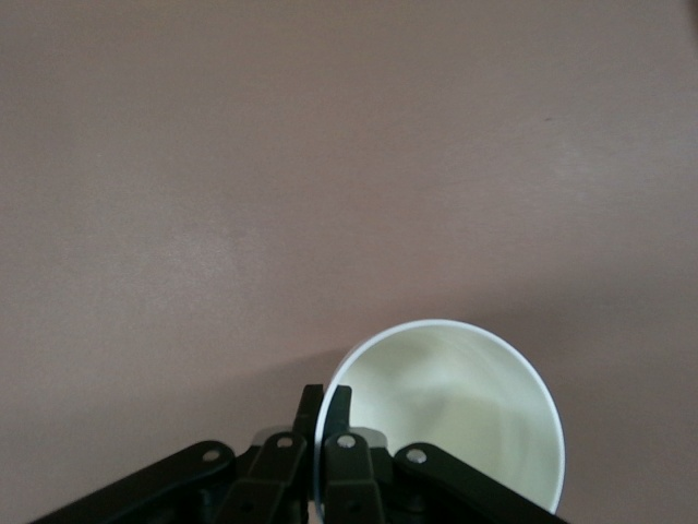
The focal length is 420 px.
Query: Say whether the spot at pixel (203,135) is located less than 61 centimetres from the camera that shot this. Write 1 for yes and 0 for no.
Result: 1
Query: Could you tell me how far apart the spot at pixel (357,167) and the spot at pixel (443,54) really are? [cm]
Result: Approx. 8.8 centimetres
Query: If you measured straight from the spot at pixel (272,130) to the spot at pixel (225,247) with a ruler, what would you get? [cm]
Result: Approx. 7.5 centimetres
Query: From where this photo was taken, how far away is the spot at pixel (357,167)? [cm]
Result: Approx. 25.2 centimetres
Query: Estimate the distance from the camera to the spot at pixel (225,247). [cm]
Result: Approx. 25.0 centimetres
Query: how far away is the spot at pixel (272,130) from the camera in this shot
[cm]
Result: Approx. 25.4 centimetres
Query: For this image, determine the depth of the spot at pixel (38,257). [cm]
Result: Approx. 24.9 centimetres
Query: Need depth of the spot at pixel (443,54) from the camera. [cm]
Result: Approx. 25.6 centimetres
